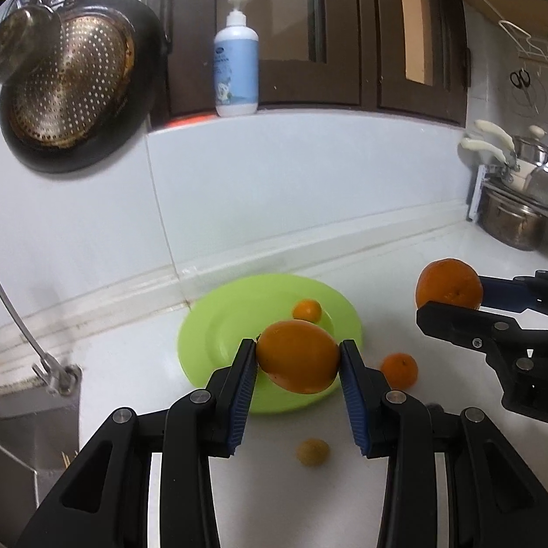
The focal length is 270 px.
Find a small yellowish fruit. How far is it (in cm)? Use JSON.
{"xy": [312, 452], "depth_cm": 18.8}
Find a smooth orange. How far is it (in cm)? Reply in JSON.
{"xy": [297, 357], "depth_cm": 10.8}
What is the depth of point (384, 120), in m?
0.380
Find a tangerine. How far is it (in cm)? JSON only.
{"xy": [398, 368], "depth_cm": 24.3}
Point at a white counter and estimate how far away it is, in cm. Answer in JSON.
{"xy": [126, 357], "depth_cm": 29.1}
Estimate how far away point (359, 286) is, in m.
0.407
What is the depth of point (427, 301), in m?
0.132
